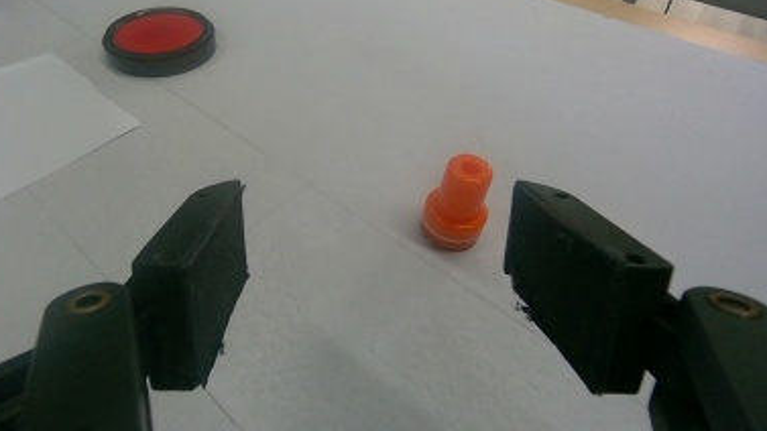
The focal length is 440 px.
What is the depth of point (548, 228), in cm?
8.5
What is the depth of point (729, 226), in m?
0.204
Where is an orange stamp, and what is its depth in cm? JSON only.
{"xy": [456, 204], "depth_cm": 17.3}
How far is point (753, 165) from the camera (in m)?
0.234
